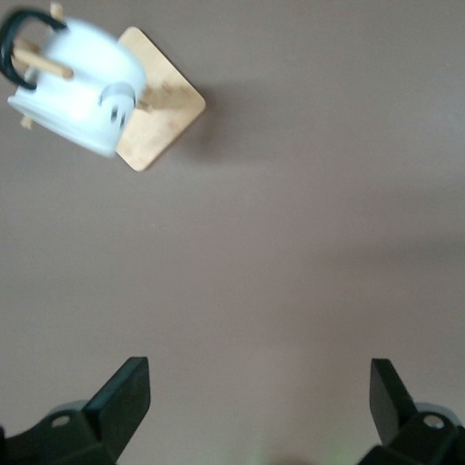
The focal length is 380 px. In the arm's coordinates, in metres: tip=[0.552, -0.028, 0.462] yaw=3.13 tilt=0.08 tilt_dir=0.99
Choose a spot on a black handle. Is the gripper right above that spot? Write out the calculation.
Black handle: at (13, 21)
Spot straight below the gripper: (289, 230)
Error right in the picture ≈ -0.200 m
Error up in the picture ≈ 0.211 m
Picture right, in the arm's axes = (cos(yaw), sin(yaw)) = (cos(3.13), sin(3.13)) = (-1.000, 0.012)
Picture up, in the arm's axes = (-sin(yaw), cos(yaw)) = (-0.012, -1.000)
Move = error right × picture right + error up × picture up = -0.200 × (-1.000, 0.012) + 0.211 × (-0.012, -1.000) = (0.197, -0.213) m
Target = tip + move = (0.552, -0.028) + (0.197, -0.213) = (0.749, -0.241) m
Distance to move = √(0.197² + (-0.213)²) = 0.290 m
Lined up (within 0.02 m)? 0.290 ≥ 0.02, so no
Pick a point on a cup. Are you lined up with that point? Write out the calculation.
Cup: at (88, 108)
Spot straight below the gripper: (289, 230)
Error right in the picture ≈ -0.165 m
Error up in the picture ≈ 0.150 m
Picture right, in the arm's axes = (cos(yaw), sin(yaw)) = (cos(3.13), sin(3.13)) = (-1.000, 0.012)
Picture up, in the arm's axes = (-sin(yaw), cos(yaw)) = (-0.012, -1.000)
Move = error right × picture right + error up × picture up = -0.165 × (-1.000, 0.012) + 0.150 × (-0.012, -1.000) = (0.163, -0.152) m
Target = tip + move = (0.552, -0.028) + (0.163, -0.152) = (0.715, -0.180) m
Distance to move = √(0.163² + (-0.152)²) = 0.223 m
Lined up (within 0.02 m)? 0.223 ≥ 0.02, so no
